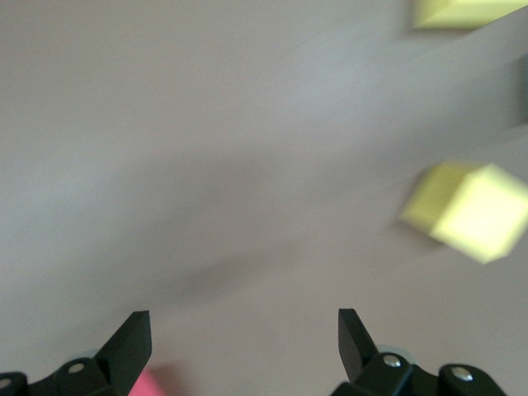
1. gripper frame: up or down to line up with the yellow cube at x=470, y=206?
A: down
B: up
B
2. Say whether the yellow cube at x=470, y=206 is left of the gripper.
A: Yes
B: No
B
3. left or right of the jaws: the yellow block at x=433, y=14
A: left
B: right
B
